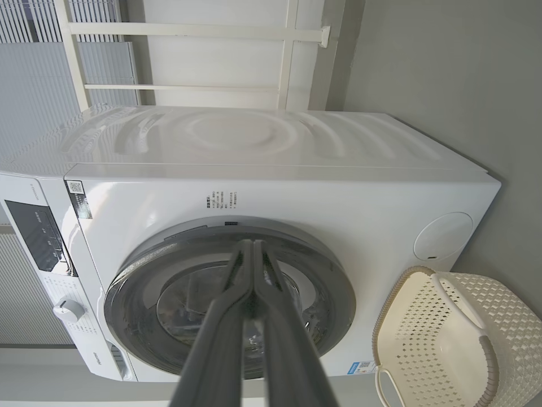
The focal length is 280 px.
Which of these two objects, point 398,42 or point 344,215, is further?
point 398,42

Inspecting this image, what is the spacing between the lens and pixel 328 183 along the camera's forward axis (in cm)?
40.2

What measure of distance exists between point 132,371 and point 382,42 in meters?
1.053

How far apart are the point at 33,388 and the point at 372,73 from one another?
2.256 metres

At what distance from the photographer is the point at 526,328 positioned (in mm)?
367

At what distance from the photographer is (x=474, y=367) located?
52.7cm

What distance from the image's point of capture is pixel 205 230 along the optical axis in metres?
0.389

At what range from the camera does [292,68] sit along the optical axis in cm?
104.4

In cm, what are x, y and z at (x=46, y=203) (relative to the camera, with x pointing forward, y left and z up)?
(36.7, 32.5, 0.0)

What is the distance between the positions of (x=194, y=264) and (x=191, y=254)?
31mm

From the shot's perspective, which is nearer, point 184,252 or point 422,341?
point 184,252

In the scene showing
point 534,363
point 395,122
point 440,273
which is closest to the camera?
point 534,363

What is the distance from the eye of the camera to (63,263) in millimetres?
428

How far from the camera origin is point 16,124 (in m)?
0.960

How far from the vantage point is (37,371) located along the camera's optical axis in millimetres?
1477

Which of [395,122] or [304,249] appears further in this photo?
[395,122]

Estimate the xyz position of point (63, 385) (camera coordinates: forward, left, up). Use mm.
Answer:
(1437, 1185, -1046)

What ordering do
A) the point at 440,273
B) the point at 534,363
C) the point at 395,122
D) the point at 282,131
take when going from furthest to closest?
the point at 395,122
the point at 282,131
the point at 440,273
the point at 534,363

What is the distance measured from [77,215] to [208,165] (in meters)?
0.207

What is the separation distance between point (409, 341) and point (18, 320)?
2043mm

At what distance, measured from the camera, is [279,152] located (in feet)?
1.531

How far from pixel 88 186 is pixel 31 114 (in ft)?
3.095

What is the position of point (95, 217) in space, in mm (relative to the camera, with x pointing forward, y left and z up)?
(386, 261, -22)
